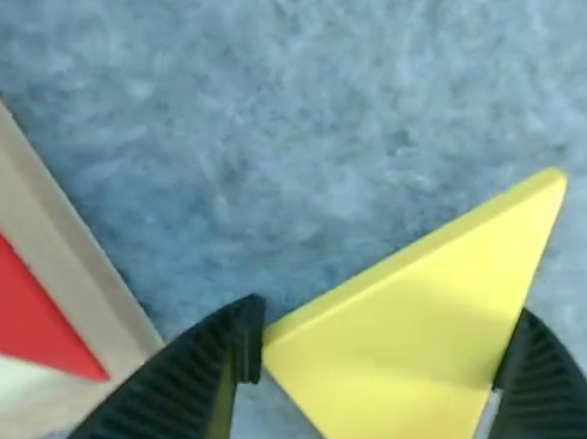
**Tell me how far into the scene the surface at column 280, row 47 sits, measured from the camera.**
approximately 9.2 centimeters

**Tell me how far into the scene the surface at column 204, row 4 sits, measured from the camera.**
approximately 8.9 centimeters

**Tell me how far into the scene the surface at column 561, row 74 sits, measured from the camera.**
approximately 9.5 centimeters

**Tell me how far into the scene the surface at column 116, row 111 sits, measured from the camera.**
approximately 9.8 centimeters

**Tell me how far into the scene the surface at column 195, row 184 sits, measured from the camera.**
approximately 10.5 centimeters

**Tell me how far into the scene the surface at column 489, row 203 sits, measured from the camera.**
approximately 10.4 centimeters

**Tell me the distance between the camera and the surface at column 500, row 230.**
approximately 9.9 centimeters

